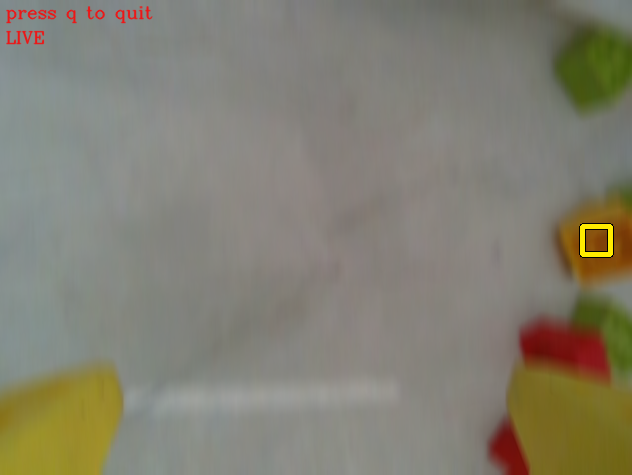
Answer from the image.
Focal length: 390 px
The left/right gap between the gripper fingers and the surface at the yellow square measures 14.8 cm to the right.
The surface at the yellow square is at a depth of 19.8 cm.
